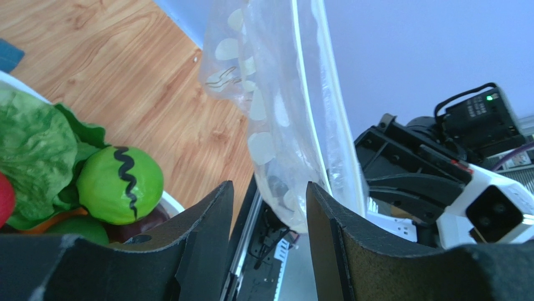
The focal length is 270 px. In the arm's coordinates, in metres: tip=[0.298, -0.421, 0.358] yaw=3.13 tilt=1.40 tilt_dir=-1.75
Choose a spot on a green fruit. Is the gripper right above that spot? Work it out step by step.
Green fruit: pixel (119, 184)
Going straight down, the gripper lands at: (95, 243)
Offset right in the picture: about -0.030 m (measured in the arm's xy plane; from this camera angle, the point appears right of the landing spot)
Offset up in the picture: about 0.038 m
Picture right, in the arm's axes = (cos(yaw), sin(yaw)) = (cos(3.13), sin(3.13)) = (-1.000, 0.012)
Picture up, in the arm's axes = (-sin(yaw), cos(yaw)) = (-0.012, -1.000)
Move = offset right * picture right + offset up * picture up = -0.030 * (-1.000, 0.012) + 0.038 * (-0.012, -1.000) = (0.030, -0.038) m
New position = tip + move = (0.298, -0.421) + (0.030, -0.038) = (0.328, -0.459) m
Distance to move = sqrt(0.030^2 + (-0.038)^2) = 0.048 m
Lined up (within 0.02 m)? 0.048 >= 0.02, so no
